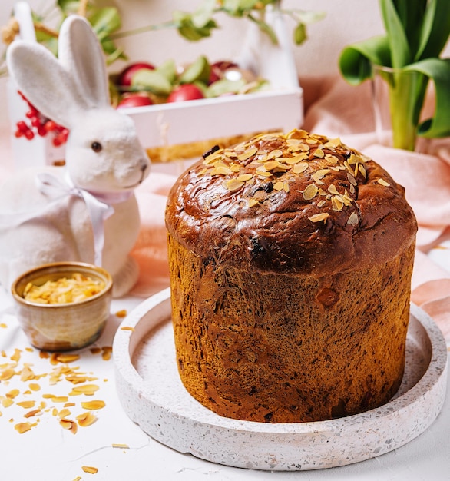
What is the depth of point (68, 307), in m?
0.781
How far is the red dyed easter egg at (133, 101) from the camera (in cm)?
102.3
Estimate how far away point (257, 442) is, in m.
0.674
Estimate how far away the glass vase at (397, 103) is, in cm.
101.5
